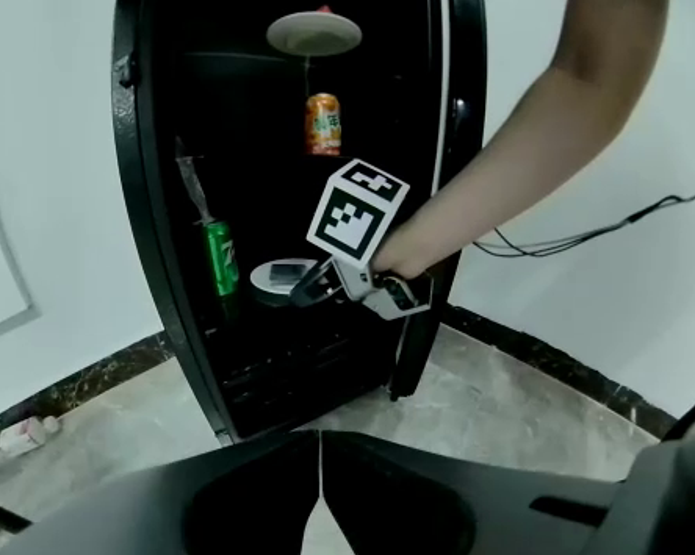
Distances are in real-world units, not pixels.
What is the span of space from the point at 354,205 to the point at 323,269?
80 millimetres

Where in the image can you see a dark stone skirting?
[561,374]

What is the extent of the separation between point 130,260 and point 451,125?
61.5 cm

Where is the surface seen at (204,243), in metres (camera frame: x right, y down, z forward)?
(-0.193, -0.053, 0.290)

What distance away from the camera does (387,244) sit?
9.00 inches

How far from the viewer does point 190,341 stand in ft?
0.67

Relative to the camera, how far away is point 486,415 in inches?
18.10

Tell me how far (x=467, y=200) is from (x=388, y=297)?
0.12 metres

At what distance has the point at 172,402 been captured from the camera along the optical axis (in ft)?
1.26

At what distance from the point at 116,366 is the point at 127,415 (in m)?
0.13

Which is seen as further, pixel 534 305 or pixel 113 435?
pixel 534 305

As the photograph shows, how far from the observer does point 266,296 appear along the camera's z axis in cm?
33.3

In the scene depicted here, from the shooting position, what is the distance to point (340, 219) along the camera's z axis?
20.3 centimetres

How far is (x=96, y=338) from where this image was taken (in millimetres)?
338

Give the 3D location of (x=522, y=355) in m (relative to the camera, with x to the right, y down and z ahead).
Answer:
(0.555, 0.222, 0.639)

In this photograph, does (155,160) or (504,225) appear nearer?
(155,160)

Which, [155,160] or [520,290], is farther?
[520,290]

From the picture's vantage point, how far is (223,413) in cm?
25.5
